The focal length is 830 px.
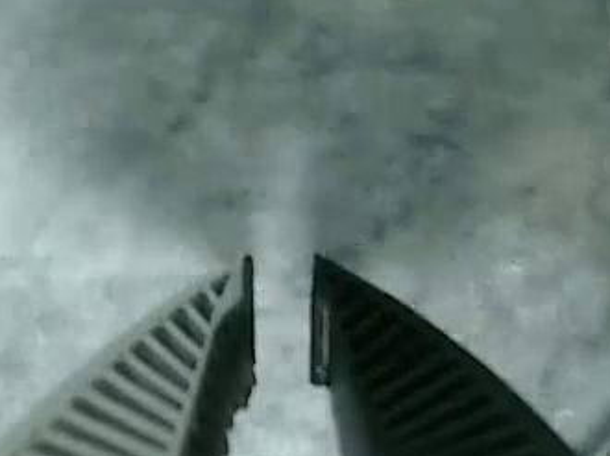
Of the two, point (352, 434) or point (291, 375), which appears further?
point (291, 375)

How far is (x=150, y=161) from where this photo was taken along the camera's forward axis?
123 mm

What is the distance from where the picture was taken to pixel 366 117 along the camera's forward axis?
4.63 inches

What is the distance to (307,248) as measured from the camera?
12.7cm

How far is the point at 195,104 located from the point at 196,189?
13 mm

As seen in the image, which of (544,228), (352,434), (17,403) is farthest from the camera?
(17,403)

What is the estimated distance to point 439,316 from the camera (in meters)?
0.130

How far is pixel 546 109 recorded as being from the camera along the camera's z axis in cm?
11.5

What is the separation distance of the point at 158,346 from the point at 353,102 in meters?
0.042

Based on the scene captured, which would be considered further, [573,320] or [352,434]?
[573,320]

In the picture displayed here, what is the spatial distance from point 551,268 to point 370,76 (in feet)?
0.132

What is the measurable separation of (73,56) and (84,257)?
31 millimetres

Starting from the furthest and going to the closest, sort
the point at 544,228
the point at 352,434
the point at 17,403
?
1. the point at 17,403
2. the point at 544,228
3. the point at 352,434

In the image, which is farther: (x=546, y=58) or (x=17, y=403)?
(x=17, y=403)

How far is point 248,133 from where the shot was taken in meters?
0.120

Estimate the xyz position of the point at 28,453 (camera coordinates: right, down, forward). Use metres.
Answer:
(-0.028, 0.022, 0.088)

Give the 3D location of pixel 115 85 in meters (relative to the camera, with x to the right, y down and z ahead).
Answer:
(-0.027, -0.020, 0.119)

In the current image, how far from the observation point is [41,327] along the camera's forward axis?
13.6 centimetres

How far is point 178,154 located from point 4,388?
0.051 m

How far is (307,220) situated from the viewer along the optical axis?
0.410 feet

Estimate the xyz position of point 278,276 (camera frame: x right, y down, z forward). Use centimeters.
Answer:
(-0.4, 0.7, 12.9)

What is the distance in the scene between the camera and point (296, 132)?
0.119 m
